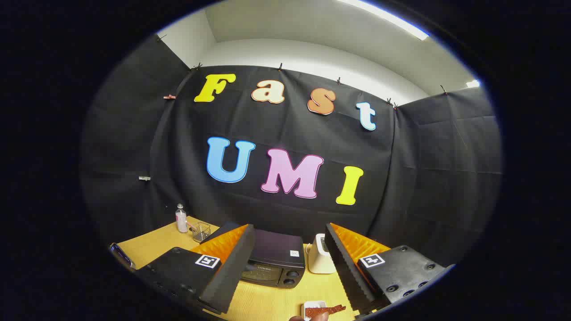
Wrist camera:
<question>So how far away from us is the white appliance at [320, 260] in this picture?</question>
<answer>16.9 inches</answer>
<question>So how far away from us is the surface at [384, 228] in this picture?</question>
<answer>34.3 inches</answer>
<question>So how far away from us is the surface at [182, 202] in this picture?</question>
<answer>29.6 inches</answer>
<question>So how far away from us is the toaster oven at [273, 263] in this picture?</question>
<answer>12.4 inches</answer>
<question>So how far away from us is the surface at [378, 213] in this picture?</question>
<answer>37.2 inches</answer>
